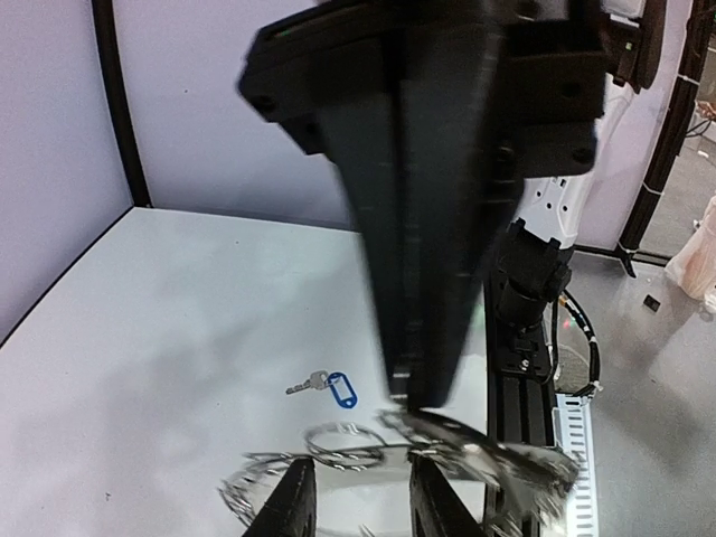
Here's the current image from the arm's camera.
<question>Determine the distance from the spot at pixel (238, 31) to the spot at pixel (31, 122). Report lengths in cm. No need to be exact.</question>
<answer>38 centimetres.</answer>
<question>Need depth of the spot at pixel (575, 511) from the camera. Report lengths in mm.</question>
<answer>287 millimetres.</answer>
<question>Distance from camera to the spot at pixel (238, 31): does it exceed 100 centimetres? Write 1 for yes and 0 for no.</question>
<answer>0</answer>
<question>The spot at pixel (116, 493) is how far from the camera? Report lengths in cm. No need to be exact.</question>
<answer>30 centimetres.</answer>
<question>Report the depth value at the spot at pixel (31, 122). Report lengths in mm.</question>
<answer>446 millimetres.</answer>
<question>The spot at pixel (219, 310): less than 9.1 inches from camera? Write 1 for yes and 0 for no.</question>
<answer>0</answer>
